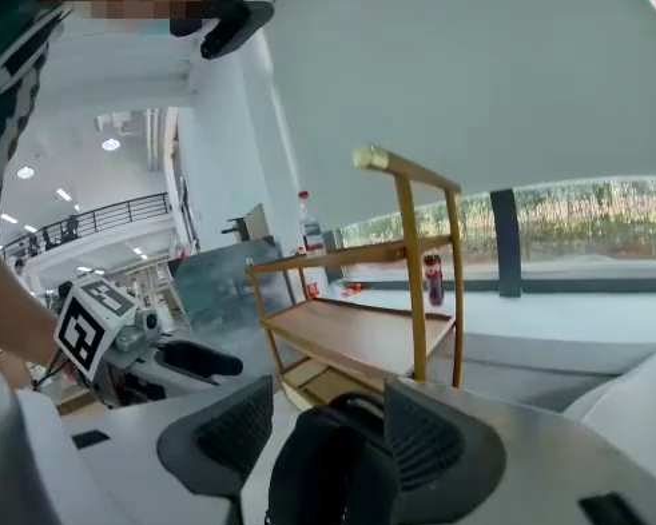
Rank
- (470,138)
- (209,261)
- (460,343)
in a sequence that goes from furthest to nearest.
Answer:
(209,261)
(470,138)
(460,343)

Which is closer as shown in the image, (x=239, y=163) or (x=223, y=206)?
(x=239, y=163)

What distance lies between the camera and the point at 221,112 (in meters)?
1.256

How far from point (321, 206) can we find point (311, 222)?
20.36 inches

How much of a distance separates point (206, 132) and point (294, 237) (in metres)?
1.516

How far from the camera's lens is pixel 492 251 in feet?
2.179

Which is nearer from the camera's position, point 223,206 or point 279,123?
point 279,123

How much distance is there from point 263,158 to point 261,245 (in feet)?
1.641

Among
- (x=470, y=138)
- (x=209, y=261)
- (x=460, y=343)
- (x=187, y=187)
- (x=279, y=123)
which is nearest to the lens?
(x=460, y=343)

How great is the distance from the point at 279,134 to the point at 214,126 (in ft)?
2.692

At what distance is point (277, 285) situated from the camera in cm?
106.9

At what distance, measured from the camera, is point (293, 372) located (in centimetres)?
91.9

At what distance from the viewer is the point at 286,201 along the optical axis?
3.697 feet

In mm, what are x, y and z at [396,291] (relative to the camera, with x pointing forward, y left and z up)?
(978, -343, -145)

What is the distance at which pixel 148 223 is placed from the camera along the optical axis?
5379 millimetres

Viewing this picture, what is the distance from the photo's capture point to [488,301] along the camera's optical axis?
1.993 ft

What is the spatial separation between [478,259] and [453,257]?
0.438m

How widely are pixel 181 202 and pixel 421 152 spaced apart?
259.98 inches

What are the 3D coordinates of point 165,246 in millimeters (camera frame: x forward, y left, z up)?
(6675, 6446, 720)

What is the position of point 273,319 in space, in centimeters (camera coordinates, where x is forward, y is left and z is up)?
(80.6, 23.0, -24.0)

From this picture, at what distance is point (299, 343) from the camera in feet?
1.782

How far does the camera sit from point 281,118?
3.633ft
